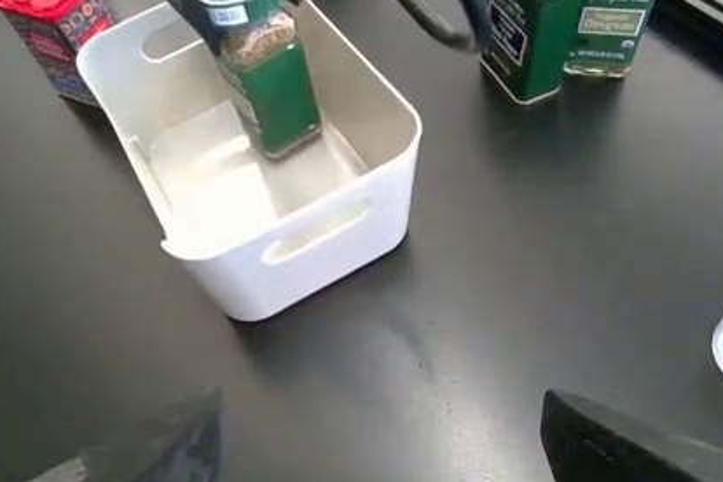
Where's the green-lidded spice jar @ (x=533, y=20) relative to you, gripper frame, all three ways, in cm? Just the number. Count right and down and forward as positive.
10.5, -10.0, 26.8
